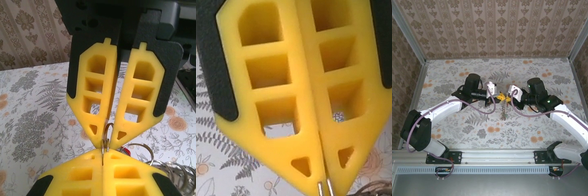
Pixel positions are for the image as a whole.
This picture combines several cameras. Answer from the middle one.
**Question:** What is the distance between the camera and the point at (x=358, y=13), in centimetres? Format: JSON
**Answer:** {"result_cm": 8.3}

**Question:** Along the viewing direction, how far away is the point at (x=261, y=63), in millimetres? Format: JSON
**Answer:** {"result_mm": 83}

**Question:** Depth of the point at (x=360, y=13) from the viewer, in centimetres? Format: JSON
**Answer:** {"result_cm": 8.3}

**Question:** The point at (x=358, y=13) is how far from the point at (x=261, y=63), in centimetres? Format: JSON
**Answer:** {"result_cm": 2.9}

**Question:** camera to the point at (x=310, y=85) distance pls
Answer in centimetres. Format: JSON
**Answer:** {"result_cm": 8.3}

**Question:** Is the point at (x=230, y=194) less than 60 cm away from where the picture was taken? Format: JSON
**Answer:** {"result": true}

